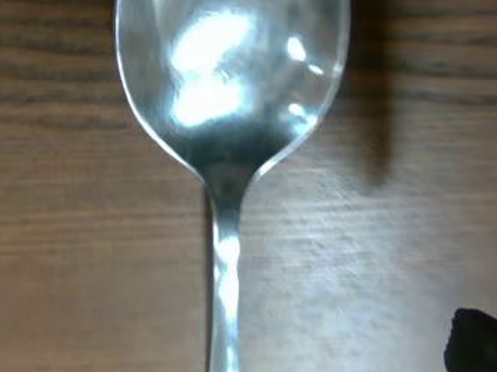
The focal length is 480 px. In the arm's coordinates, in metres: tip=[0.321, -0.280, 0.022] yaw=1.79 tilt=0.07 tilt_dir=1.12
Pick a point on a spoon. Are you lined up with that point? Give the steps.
Spoon: at (232, 6)
Where the gripper would land: (206, 244)
Offset right in the picture ≈ 0.005 m
Offset up in the picture ≈ 0.058 m
Picture right, in the arm's axes = (cos(yaw), sin(yaw)) = (cos(1.79), sin(1.79)) = (-0.217, 0.976)
Picture up, in the arm's axes = (-sin(yaw), cos(yaw)) = (-0.976, -0.217)
Move = offset right × picture right + offset up × picture up = 0.005 × (-0.217, 0.976) + 0.058 × (-0.976, -0.217) = (-0.058, -0.008) m
Target = tip + move = (0.321, -0.280) + (-0.058, -0.008) = (0.263, -0.288) m
Distance to move = √((-0.058)² + (-0.008)²) = 0.059 m
Lined up (within 0.02 m)? 0.059 ≥ 0.02, so no
